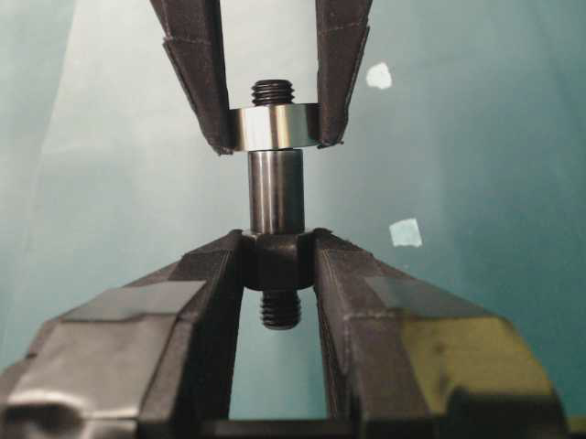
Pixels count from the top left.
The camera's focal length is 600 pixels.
> Is the shaft at pixel (x=276, y=194) further back in the scene than the spot at pixel (x=138, y=77)? Reply YES or NO.
NO
> Is the spot at pixel (x=439, y=194) further back in the scene than the spot at pixel (x=380, y=50)? Reply YES or NO.
NO
> Is the spot at pixel (x=515, y=91) further back in the scene than the spot at pixel (x=18, y=170)? Reply YES or NO.
NO
